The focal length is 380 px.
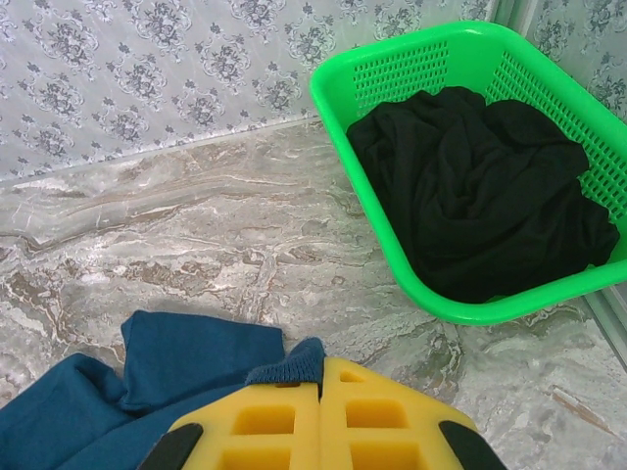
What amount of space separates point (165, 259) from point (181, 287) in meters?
0.048

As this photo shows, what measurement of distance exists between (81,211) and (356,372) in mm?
556

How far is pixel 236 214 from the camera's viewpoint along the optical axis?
48.8cm

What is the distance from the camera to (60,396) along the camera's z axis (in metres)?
0.379

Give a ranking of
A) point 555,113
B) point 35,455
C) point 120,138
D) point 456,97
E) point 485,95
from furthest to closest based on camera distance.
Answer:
point 120,138 → point 485,95 → point 456,97 → point 555,113 → point 35,455

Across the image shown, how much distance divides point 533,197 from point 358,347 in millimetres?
212

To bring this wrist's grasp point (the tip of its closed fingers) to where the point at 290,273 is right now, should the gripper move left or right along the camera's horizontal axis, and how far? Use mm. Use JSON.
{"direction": "left", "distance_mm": 28}

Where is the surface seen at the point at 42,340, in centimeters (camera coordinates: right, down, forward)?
(-30.4, 11.7, 42.3)

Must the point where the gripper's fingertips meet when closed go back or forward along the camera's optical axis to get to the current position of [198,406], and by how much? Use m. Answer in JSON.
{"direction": "forward", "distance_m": 0.254}

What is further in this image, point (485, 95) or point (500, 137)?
point (485, 95)

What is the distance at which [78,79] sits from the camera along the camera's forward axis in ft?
1.609

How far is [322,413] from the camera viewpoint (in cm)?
6.7

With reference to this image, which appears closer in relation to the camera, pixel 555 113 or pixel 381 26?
pixel 555 113

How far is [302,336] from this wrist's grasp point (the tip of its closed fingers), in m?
0.304

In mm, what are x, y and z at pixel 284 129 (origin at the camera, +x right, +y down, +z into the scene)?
(-45, -156, 564)

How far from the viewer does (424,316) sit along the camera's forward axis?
0.385 m

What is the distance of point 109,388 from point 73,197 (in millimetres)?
296

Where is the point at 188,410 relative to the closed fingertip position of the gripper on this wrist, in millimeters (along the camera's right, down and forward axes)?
(-116, 125, 254)

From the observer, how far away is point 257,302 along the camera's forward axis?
1.369 feet

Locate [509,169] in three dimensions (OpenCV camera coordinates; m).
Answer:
(0.185, -0.062, 0.361)

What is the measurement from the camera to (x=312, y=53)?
511 mm

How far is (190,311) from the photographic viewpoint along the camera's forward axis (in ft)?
1.377

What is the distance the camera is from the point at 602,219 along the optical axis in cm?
36.3

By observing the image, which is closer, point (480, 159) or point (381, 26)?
point (480, 159)

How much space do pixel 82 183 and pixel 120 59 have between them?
7.53 inches

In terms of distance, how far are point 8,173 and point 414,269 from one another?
630 mm

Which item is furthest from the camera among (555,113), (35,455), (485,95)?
(485,95)
